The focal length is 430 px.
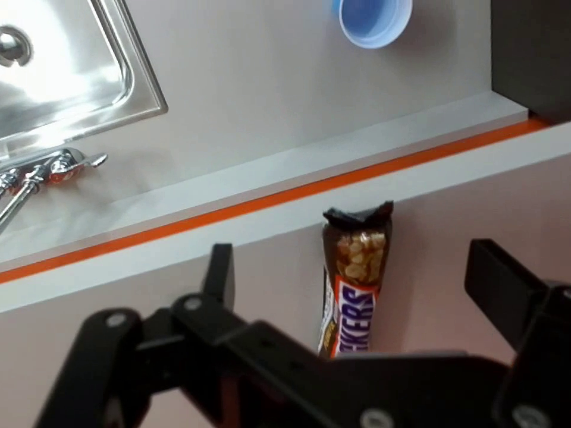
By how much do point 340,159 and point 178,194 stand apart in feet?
0.896

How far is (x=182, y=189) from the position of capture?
2.391 ft

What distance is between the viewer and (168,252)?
0.228m

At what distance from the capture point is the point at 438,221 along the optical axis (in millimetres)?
231

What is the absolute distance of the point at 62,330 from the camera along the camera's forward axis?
23.4 centimetres

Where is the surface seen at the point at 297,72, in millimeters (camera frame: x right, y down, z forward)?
(18, -223, 682)

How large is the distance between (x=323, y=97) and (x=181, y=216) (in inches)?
11.78

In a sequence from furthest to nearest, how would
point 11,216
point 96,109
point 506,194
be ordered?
point 96,109
point 11,216
point 506,194

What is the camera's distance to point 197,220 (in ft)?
2.207

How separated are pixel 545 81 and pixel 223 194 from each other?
0.487m

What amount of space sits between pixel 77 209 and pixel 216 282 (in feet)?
2.343

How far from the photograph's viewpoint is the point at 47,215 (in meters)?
0.750

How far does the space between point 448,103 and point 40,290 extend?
27.20 inches

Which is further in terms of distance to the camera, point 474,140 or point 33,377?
point 474,140

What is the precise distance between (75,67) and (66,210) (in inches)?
9.64

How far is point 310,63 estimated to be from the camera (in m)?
0.677

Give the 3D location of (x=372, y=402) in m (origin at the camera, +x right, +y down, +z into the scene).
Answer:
(0.014, 0.031, 0.072)

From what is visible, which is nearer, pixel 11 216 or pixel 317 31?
pixel 11 216

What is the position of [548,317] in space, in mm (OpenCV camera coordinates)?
(59, 23, 100)

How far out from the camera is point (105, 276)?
0.224 meters

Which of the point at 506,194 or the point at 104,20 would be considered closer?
the point at 506,194

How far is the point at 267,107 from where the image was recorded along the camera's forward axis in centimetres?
70.4

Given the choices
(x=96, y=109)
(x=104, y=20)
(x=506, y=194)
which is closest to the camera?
(x=506, y=194)
